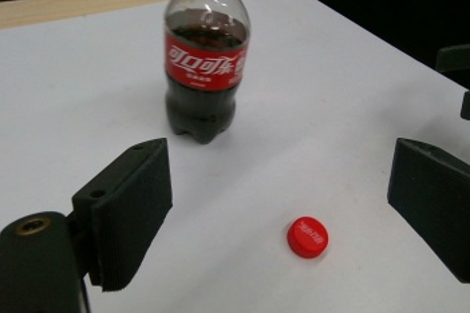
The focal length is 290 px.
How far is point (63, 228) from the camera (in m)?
0.063
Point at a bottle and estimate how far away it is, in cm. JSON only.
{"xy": [205, 66], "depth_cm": 20.0}
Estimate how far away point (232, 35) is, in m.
0.194
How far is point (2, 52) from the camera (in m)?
0.283
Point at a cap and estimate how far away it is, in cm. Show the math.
Pixel: (307, 237)
Edges: (290, 229), (326, 247)
Size in pixels = √((326 − 290)² + (247 − 229)²) = 40 px
Physical size ≈ 3.0 cm
Depth = focal length × physical size ÷ size in pixels = 290 × 3.0 ÷ 40 = 21.8 cm
